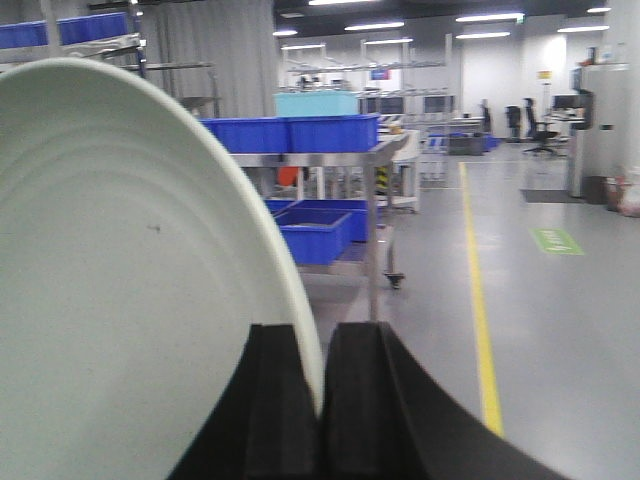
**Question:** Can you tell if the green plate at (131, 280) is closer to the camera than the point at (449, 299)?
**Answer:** Yes.

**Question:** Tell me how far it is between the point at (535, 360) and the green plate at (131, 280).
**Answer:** It comes to 2086 mm.

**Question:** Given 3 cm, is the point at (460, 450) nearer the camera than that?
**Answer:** No.

